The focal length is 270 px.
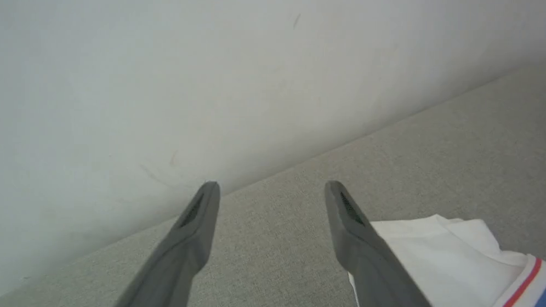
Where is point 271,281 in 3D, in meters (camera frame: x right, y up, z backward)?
(-0.002, -0.115, -0.245)

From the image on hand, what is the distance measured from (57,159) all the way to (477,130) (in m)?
0.519

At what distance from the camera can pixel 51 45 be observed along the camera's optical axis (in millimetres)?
243

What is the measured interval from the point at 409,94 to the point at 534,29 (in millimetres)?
254

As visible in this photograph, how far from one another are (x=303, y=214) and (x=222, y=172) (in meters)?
0.193

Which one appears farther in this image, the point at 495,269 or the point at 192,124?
the point at 192,124

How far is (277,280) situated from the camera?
0.802 ft

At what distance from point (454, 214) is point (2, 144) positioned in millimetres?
480

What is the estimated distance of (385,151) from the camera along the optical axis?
0.331 m

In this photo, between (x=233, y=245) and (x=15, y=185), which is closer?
(x=233, y=245)

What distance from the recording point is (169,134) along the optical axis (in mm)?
357

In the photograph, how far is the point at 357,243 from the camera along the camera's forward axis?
77 millimetres

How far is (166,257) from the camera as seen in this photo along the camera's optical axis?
7.2 centimetres

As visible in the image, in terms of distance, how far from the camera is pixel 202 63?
0.301m

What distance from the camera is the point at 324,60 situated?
0.347 meters

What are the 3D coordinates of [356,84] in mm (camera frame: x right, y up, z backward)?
(124, 102, -396)

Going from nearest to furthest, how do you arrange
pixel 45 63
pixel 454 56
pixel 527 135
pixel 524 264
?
pixel 524 264
pixel 45 63
pixel 527 135
pixel 454 56

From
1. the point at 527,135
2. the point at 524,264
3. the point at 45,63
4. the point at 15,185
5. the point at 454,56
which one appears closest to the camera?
the point at 524,264

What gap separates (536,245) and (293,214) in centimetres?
22.1

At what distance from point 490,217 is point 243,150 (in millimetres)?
313

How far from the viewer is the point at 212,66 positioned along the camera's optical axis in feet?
1.007

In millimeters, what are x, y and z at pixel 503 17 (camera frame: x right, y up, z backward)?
(356, 211, -390)
